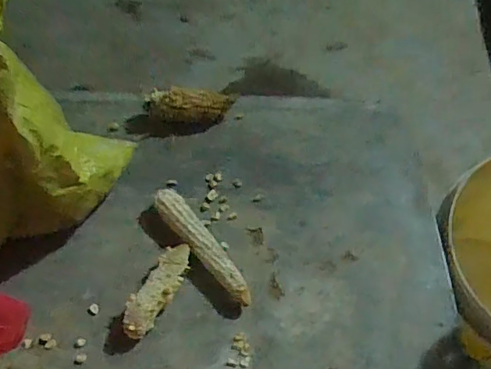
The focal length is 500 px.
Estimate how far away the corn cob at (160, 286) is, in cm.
53.2
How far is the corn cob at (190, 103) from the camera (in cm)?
66.6
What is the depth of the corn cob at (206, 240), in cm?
55.8
